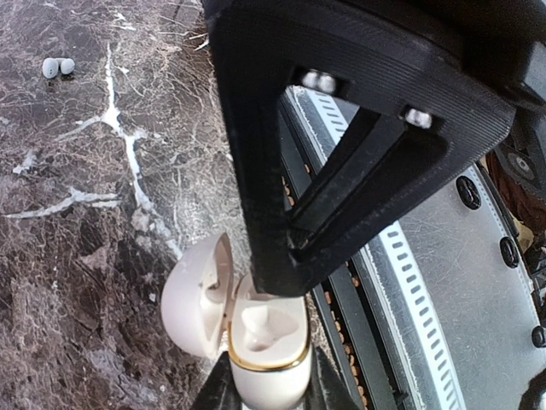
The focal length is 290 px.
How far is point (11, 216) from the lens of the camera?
4.71 inches

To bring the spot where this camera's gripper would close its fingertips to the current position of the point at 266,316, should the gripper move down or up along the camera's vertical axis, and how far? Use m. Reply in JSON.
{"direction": "up", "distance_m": 0.023}

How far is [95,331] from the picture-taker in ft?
0.386

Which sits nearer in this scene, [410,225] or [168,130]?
[168,130]

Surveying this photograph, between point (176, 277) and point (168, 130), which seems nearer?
point (176, 277)

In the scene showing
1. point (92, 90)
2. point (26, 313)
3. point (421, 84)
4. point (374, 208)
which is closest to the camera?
point (421, 84)

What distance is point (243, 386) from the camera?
0.207 ft

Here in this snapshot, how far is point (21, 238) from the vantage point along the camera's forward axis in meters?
0.118

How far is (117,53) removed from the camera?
0.701ft

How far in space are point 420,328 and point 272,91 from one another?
0.243 m

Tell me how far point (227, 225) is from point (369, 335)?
0.128 meters

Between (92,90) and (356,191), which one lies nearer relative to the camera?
(356,191)

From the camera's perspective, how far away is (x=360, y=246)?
75 mm

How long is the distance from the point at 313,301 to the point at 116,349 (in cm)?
12.3

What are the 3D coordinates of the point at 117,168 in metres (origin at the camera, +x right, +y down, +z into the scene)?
(-0.093, -0.023, 0.166)

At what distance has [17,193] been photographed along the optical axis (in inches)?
4.98

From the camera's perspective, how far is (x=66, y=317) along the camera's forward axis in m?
0.114

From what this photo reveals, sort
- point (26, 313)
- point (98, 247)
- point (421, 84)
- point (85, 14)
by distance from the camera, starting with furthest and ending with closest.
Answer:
point (85, 14) > point (98, 247) > point (26, 313) > point (421, 84)

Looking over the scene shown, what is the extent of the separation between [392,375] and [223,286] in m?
0.181

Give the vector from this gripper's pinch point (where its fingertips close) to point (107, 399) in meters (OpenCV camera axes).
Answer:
(-0.077, 0.037, 0.011)

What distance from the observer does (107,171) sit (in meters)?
0.162

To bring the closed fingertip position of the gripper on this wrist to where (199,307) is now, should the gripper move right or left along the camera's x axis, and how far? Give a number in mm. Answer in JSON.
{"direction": "left", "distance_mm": 18}

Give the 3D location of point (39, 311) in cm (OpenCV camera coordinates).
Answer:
(-11.2, 5.2, 10.8)

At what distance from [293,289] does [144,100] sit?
0.187 metres

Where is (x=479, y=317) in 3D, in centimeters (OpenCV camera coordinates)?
(24.7, 12.8, 25.9)

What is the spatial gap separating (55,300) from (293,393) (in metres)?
0.123

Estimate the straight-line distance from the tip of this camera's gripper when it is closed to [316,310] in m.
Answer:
0.095
